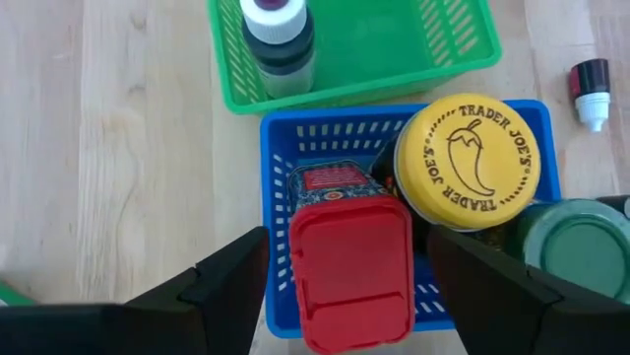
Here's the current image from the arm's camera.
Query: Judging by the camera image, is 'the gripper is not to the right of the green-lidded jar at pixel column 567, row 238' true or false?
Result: True.
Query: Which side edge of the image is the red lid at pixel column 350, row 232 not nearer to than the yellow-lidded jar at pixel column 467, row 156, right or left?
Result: Right.
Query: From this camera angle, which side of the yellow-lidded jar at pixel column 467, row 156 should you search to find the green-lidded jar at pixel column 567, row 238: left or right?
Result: Right.
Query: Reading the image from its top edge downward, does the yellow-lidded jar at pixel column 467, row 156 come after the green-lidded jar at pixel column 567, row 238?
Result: No.
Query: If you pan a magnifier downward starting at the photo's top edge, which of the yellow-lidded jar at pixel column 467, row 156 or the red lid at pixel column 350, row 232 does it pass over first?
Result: The yellow-lidded jar.
